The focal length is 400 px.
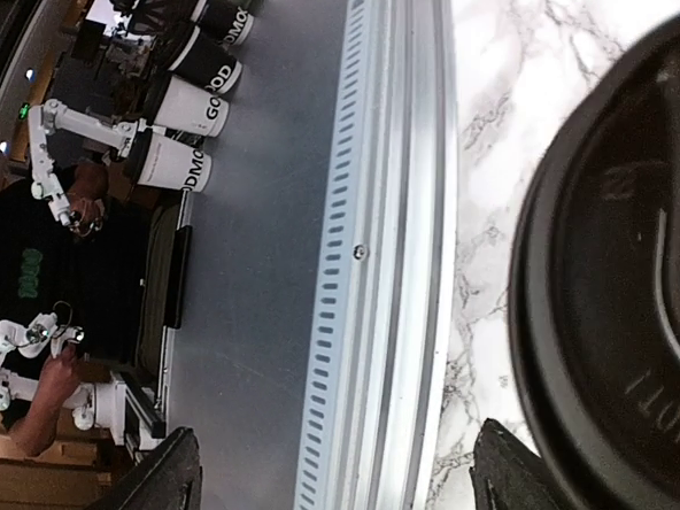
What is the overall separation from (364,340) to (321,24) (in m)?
0.340

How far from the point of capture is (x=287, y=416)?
30.8 cm

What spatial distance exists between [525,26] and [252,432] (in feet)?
1.297

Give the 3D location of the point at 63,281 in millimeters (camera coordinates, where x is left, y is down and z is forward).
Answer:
(669, 67, 798)

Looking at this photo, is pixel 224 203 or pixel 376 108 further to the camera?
pixel 224 203

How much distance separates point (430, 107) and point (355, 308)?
14.5 cm

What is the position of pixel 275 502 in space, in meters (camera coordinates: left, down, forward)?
(0.057, 0.219, 0.301)

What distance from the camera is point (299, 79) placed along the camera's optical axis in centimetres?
40.0

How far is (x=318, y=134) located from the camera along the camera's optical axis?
34.6 centimetres

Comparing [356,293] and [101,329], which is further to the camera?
[101,329]

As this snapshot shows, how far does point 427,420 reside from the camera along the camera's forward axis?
20.5 centimetres

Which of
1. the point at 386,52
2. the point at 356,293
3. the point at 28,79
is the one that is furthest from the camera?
the point at 28,79

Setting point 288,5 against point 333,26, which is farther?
point 288,5

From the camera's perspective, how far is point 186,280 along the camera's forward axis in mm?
565

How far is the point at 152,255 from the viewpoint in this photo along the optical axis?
820mm

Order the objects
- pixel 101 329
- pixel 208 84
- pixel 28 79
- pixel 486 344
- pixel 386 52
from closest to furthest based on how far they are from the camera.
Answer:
pixel 486 344, pixel 386 52, pixel 208 84, pixel 101 329, pixel 28 79

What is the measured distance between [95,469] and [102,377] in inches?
146.27

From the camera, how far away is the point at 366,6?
0.325 metres

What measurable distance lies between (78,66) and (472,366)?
3.526 m

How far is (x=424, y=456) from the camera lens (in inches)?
7.89

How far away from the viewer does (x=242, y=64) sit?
560 millimetres

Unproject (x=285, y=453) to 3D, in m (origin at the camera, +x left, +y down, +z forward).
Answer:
(0.045, 0.166, 0.303)

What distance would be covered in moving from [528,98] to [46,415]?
964mm
